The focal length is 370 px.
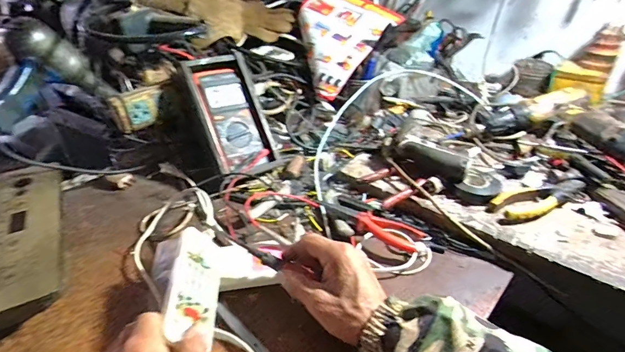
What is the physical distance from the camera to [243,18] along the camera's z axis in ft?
2.67

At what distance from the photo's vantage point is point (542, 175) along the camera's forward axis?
0.59 m

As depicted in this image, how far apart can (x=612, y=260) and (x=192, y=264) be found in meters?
0.49

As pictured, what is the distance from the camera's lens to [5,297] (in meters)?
0.34

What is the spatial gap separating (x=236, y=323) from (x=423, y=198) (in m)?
0.31

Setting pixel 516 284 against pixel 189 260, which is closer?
pixel 189 260

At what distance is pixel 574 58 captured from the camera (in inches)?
32.76

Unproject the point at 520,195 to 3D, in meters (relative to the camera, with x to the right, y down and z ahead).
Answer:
(0.303, 0.028, 0.538)

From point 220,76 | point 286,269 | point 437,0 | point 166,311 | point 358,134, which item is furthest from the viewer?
point 437,0

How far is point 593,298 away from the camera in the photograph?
427 mm

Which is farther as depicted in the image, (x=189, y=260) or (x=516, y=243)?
(x=516, y=243)

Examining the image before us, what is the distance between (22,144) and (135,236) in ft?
4.63

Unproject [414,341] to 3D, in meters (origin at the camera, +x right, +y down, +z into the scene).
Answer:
(0.083, 0.134, 0.301)

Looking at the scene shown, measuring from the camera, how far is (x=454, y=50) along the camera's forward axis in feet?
3.18

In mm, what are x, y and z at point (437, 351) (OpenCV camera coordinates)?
(104, 146, 307)

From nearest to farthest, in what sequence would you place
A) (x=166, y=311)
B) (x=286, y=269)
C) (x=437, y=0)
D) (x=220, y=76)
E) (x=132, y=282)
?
(x=166, y=311) < (x=286, y=269) < (x=132, y=282) < (x=220, y=76) < (x=437, y=0)

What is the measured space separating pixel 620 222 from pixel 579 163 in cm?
11.8

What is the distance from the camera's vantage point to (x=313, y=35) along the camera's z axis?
2.576 ft

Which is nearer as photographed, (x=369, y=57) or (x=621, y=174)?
(x=621, y=174)

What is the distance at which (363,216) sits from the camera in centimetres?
50.6

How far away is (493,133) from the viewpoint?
2.272 feet

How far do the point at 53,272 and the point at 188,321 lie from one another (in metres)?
0.14

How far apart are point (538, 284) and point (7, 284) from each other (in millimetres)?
584
